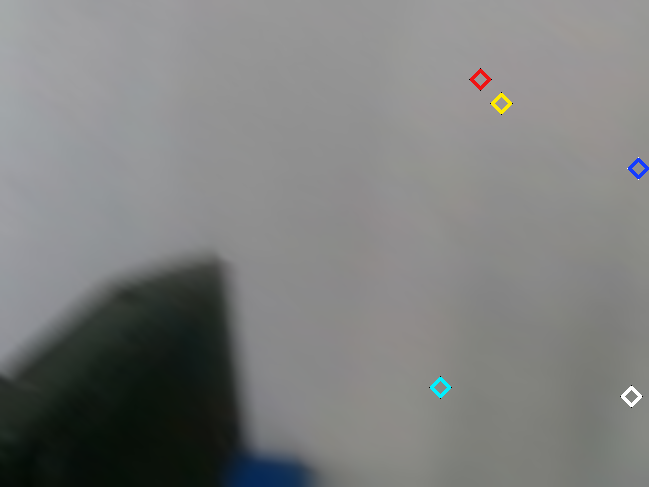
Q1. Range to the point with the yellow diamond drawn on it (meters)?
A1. 0.187

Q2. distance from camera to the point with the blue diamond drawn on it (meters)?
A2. 0.183

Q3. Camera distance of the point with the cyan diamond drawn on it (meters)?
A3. 0.206

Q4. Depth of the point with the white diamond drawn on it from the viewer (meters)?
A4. 0.196

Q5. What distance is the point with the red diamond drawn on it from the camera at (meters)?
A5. 0.186

